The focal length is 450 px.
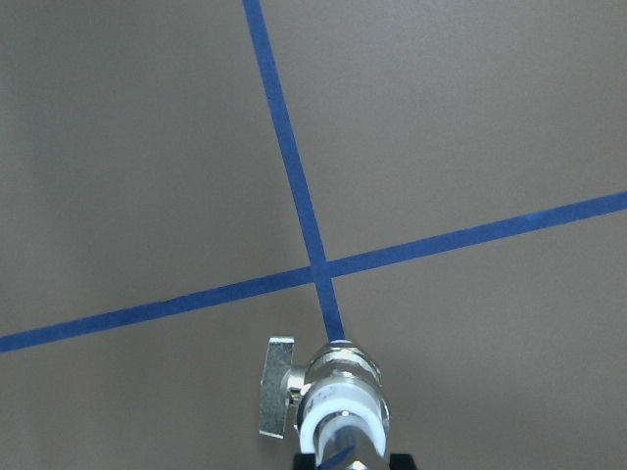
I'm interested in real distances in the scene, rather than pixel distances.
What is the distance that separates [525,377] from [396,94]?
182mm

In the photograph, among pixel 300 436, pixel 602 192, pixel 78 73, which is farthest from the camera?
pixel 78 73

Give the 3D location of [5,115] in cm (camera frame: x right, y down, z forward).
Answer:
(-19.4, -7.4, 28.3)

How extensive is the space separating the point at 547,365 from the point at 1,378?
33.6 centimetres

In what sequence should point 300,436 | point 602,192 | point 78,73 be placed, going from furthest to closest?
point 78,73
point 602,192
point 300,436

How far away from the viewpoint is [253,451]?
0.906ft

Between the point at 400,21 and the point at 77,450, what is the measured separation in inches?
12.99

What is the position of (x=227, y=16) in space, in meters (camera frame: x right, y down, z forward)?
(-0.052, -0.131, 0.271)

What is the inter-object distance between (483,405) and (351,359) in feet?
0.31

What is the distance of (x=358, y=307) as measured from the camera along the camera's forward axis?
270mm

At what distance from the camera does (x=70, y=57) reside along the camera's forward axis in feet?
0.92

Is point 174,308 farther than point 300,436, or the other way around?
point 174,308

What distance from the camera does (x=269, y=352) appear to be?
0.736ft

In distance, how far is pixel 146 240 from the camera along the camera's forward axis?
278 millimetres

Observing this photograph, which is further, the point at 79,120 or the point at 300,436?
the point at 79,120

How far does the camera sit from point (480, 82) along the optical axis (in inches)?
10.31

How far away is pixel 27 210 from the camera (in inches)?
11.14

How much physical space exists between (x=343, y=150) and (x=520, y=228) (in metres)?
0.11

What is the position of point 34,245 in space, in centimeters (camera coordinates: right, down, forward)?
(-17.5, 0.8, 28.3)

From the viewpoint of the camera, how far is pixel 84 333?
0.28m

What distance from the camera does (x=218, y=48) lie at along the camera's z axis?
0.893ft

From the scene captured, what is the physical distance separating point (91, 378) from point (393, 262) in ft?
0.66
